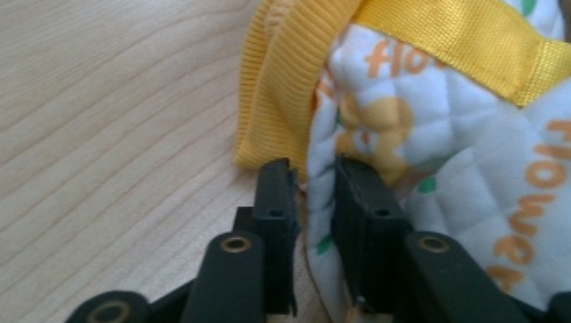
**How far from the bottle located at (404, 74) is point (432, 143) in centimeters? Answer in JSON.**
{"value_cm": null}

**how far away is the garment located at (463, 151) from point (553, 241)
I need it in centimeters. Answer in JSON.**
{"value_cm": 2.2}

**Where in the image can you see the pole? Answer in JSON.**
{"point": null}

